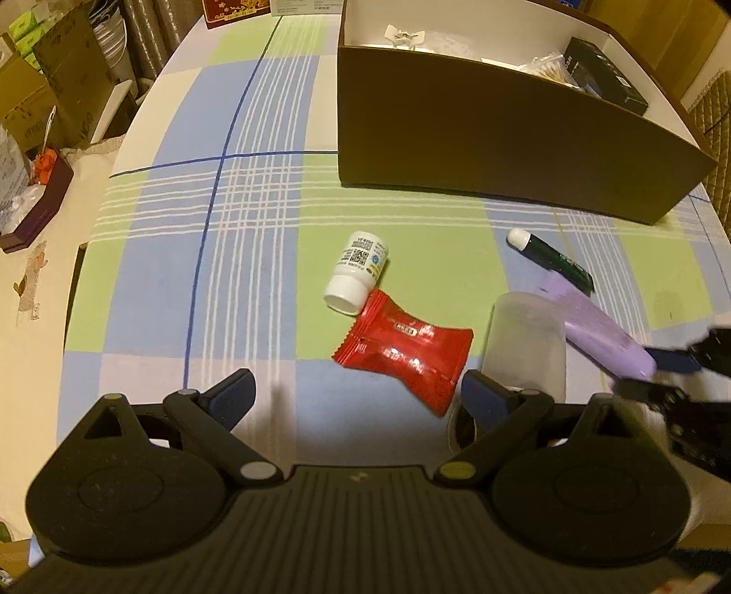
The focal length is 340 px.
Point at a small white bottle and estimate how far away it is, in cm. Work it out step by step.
Pixel: (356, 273)
Endpoints: (338, 311), (374, 235)
Size in pixels = √((374 - 338)² + (311 - 235)²) = 84 px
Real size ≈ 5.1 cm
Distance from the camera = focal length × real size / size in pixels = 340 × 5.1 / 84 = 20.6 cm
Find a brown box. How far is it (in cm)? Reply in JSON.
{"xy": [420, 118], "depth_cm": 18.9}
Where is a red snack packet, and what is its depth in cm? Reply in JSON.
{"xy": [387, 341], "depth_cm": 18.6}
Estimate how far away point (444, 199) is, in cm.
25.5
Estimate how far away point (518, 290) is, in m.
0.226
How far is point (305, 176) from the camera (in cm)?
25.8
